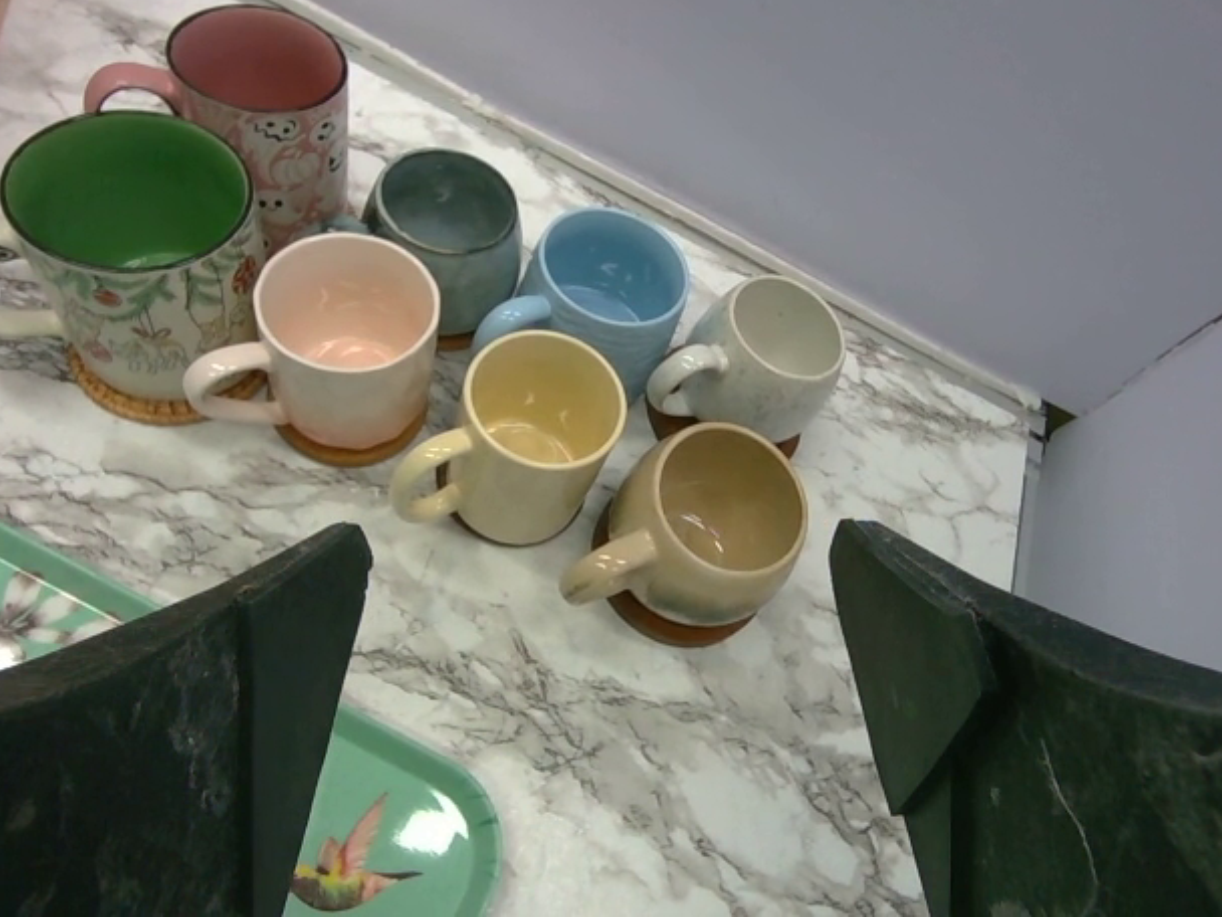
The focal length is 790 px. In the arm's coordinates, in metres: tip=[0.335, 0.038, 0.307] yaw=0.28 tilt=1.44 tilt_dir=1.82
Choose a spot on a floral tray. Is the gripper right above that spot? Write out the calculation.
Floral tray: pixel (400, 817)
Spot straight below the gripper: (445, 775)
Gap right in the picture ≈ -0.019 m
Gap up in the picture ≈ -0.018 m
Picture right, in the arm's axes = (cos(yaw), sin(yaw)) = (cos(0.28), sin(0.28)) = (0.961, 0.276)
Picture up, in the arm's axes = (-sin(yaw), cos(yaw)) = (-0.276, 0.961)
Move = gap right × picture right + gap up × picture up = -0.019 × (0.961, 0.276) + (-0.018) × (-0.276, 0.961) = (-0.013, -0.023) m
New position = tip + move = (0.335, 0.038) + (-0.013, -0.023) = (0.322, 0.015) m
Length of the move = √((-0.013)² + (-0.023)²) = 0.026 m
Lined up (within 0.02 m)? 0.026 ≥ 0.02, so no
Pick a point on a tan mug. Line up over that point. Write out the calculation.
Tan mug: pixel (708, 515)
Spot straight below the gripper: (445, 775)
Gap right in the picture ≈ 0.132 m
Gap up in the picture ≈ 0.143 m
Picture right, in the arm's axes = (cos(yaw), sin(yaw)) = (cos(0.28), sin(0.28)) = (0.961, 0.276)
Picture up, in the arm's axes = (-sin(yaw), cos(yaw)) = (-0.276, 0.961)
Move = gap right × picture right + gap up × picture up = 0.132 × (0.961, 0.276) + 0.143 × (-0.276, 0.961) = (0.087, 0.174) m
New position = tip + move = (0.335, 0.038) + (0.087, 0.174) = (0.422, 0.212) m
Length of the move = √(0.087² + 0.174²) = 0.195 m
Lined up before the move (within 0.02 m)? 0.195 ≥ 0.02, so no
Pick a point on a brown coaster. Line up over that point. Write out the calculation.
Brown coaster: pixel (137, 409)
Spot straight below the gripper: (445, 775)
Gap right in the picture ≈ -0.185 m
Gap up in the picture ≈ 0.177 m
Picture right, in the arm's axes = (cos(yaw), sin(yaw)) = (cos(0.28), sin(0.28)) = (0.961, 0.276)
Picture up, in the arm's axes = (-sin(yaw), cos(yaw)) = (-0.276, 0.961)
Move = gap right × picture right + gap up × picture up = -0.185 × (0.961, 0.276) + 0.177 × (-0.276, 0.961) = (-0.227, 0.119) m
New position = tip + move = (0.335, 0.038) + (-0.227, 0.119) = (0.108, 0.157) m
Length of the move = √((-0.227)² + 0.119²) = 0.256 m
Lined up before the move (within 0.02 m)? 0.256 ≥ 0.02, so no
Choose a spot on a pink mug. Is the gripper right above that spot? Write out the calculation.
Pink mug: pixel (254, 73)
Spot straight below the gripper: (445, 775)
Gap right in the picture ≈ -0.156 m
Gap up in the picture ≈ 0.344 m
Picture right, in the arm's axes = (cos(yaw), sin(yaw)) = (cos(0.28), sin(0.28)) = (0.961, 0.276)
Picture up, in the arm's axes = (-sin(yaw), cos(yaw)) = (-0.276, 0.961)
Move = gap right × picture right + gap up × picture up = -0.156 × (0.961, 0.276) + 0.344 × (-0.276, 0.961) = (-0.245, 0.288) m
New position = tip + move = (0.335, 0.038) + (-0.245, 0.288) = (0.090, 0.326) m
Length of the move = √((-0.245)² + 0.288²) = 0.378 m
Lined up (within 0.02 m)? 0.378 ≥ 0.02, so no
